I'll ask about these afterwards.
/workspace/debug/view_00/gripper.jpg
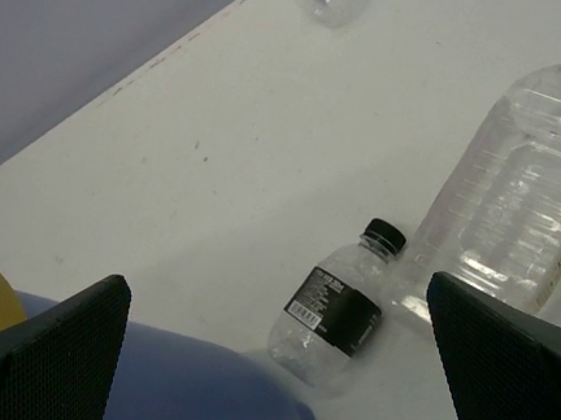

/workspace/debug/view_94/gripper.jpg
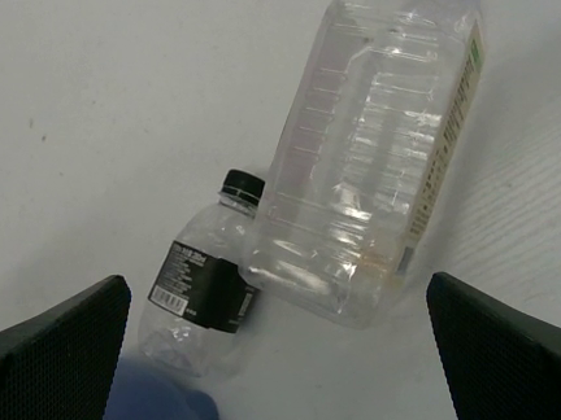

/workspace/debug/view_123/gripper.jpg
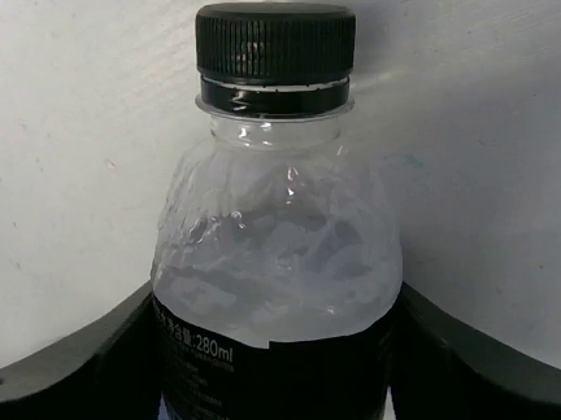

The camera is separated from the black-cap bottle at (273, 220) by 10.2 cm.
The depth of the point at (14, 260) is 24.2 cm.
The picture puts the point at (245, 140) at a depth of 10.4 cm.
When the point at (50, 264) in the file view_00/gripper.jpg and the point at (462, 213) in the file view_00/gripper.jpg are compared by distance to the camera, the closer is the point at (462, 213) in the file view_00/gripper.jpg.
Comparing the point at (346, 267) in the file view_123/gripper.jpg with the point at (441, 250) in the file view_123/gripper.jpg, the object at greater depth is the point at (441, 250) in the file view_123/gripper.jpg.
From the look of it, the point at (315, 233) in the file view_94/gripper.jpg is 25.7 cm from the camera.
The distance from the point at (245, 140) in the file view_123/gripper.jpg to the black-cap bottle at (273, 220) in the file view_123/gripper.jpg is 1.8 cm.
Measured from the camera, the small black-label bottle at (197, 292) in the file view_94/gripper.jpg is 31.1 cm away.
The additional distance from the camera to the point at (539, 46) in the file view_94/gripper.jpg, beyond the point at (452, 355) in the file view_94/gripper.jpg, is 15.8 cm.
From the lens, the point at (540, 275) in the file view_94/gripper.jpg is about 27.3 cm away.
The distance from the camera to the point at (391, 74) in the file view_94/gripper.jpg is 25.1 cm.
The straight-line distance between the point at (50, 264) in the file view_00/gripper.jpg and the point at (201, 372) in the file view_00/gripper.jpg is 45.4 cm.
